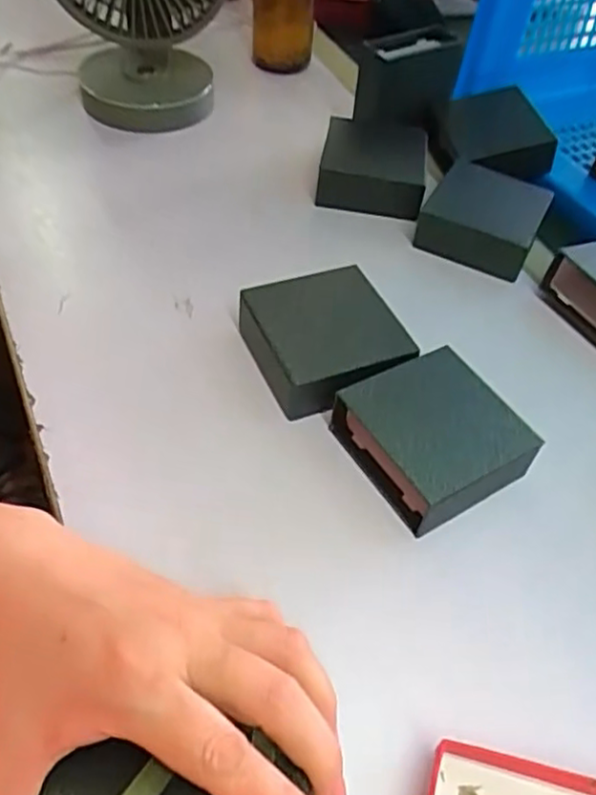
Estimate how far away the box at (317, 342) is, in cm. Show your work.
Edge pixels: (257, 365), (380, 296)
Physical size ~ 9.4 cm
Size in the image = sqrt((380 - 257)**2 + (365 - 296)**2) = 141 px
Focal length ~ 650 px
Depth = focal length * physical size / size in the image = 650 * 9.4 / 141 = 43.3 cm
